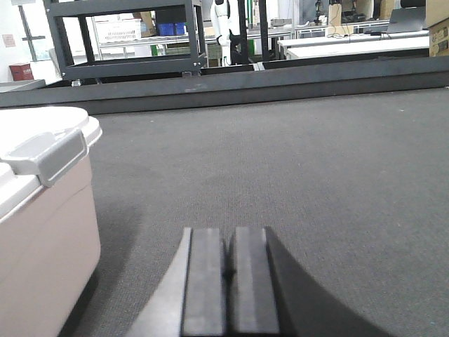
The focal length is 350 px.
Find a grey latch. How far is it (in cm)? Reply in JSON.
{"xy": [47, 156], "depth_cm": 23.6}
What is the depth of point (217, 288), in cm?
8.2
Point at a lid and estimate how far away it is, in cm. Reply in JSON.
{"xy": [44, 140], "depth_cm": 25.1}
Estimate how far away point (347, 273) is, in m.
0.312
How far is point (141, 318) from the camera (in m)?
0.073
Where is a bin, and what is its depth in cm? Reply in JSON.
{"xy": [49, 228], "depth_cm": 25.8}
